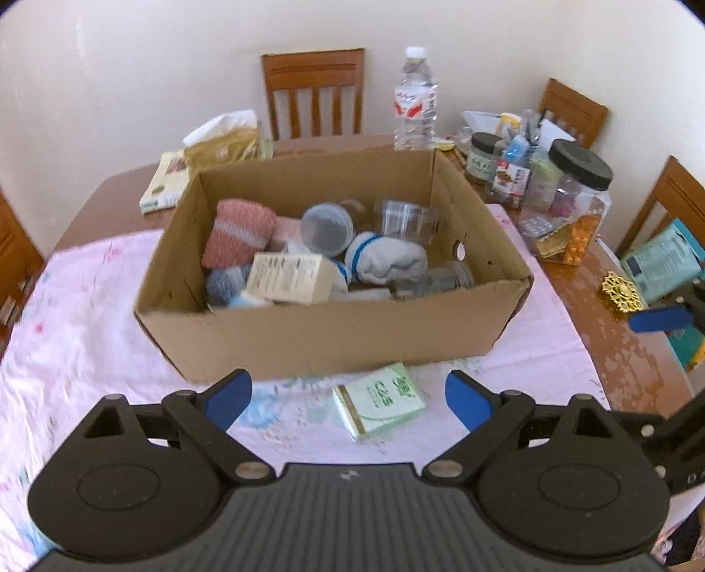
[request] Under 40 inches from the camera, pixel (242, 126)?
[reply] yes
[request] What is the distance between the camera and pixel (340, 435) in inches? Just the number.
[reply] 9.8
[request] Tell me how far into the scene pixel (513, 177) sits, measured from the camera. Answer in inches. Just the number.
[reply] 16.9
